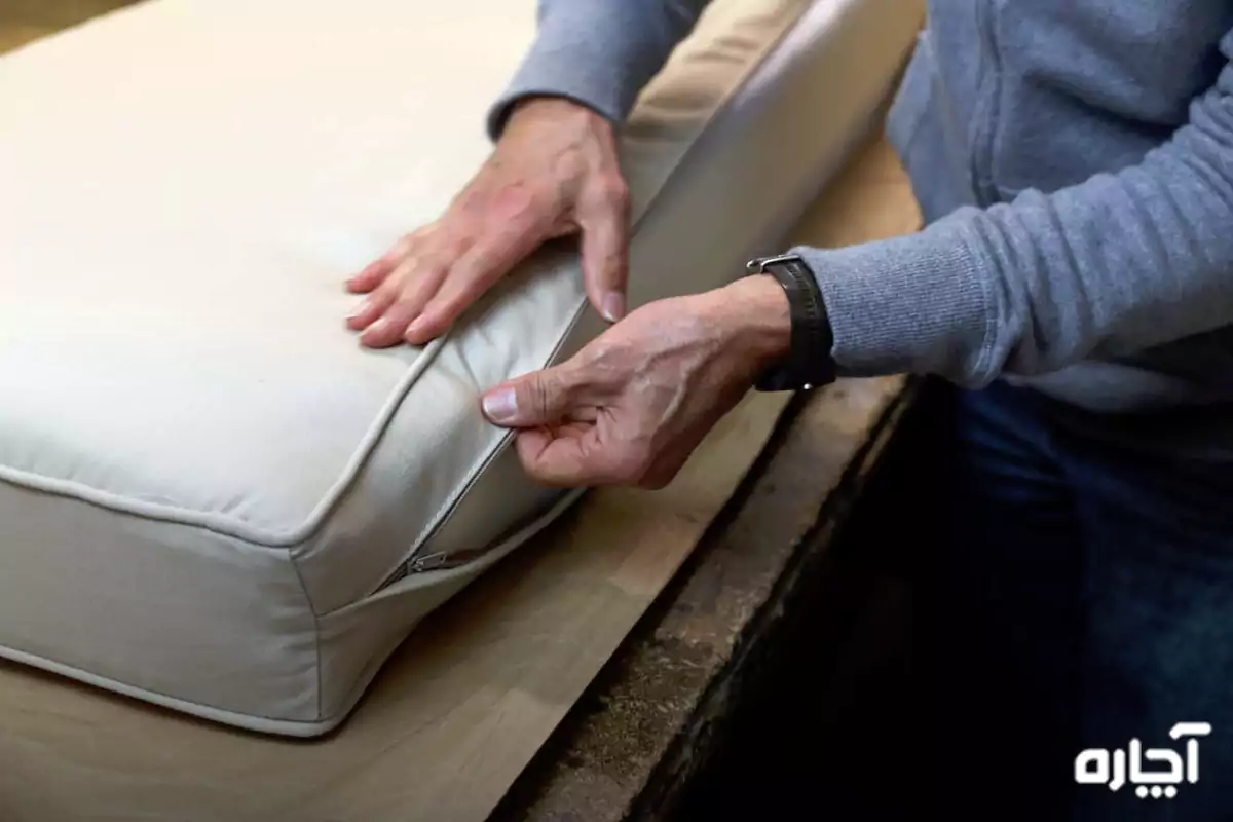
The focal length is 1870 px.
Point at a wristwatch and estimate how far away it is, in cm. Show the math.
Location: (804, 327)
Endpoints: (789, 254), (807, 389)
Size in the image = √((807 - 789)² + (389 - 254)²) = 136 px
True size ≈ 6.5 cm
Distance = focal length · true size / size in the image = 1870 · 6.5 / 136 = 89.4 cm
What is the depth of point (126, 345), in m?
0.868
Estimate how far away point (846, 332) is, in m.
0.872
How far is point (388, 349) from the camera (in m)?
0.901
